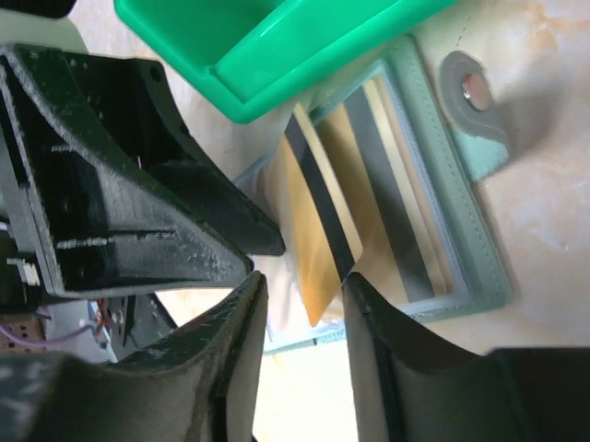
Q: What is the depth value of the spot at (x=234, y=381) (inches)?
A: 3.4 in
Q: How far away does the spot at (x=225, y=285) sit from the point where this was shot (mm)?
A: 167 mm
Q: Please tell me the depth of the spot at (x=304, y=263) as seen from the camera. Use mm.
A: 176 mm
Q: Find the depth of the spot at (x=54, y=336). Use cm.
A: 71.6 cm
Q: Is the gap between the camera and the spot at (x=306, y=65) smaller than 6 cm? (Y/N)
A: N
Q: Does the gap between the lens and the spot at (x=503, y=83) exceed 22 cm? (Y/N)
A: N
